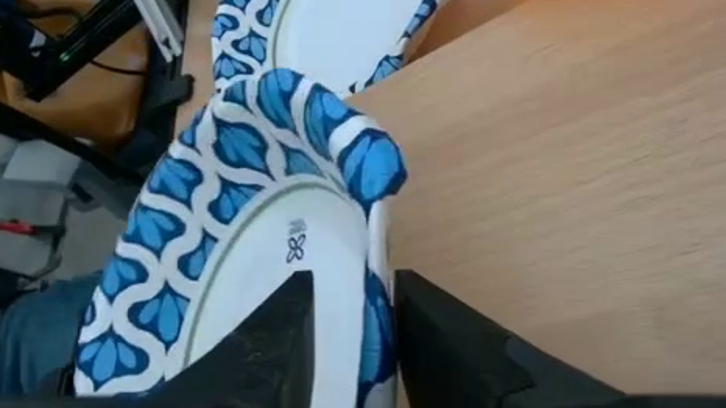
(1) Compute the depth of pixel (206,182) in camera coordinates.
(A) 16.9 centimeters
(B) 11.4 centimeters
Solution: A
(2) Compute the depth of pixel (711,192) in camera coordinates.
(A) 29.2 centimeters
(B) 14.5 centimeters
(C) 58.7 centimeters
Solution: B
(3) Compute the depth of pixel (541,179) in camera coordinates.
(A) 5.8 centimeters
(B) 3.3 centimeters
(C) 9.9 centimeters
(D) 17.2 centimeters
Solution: D
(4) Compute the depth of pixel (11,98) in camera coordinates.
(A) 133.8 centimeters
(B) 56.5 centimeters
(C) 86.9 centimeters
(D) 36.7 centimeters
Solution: C
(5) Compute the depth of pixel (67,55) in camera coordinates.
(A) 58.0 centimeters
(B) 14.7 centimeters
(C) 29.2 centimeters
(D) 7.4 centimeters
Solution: A
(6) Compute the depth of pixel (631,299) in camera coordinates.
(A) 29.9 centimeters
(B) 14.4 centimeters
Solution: B
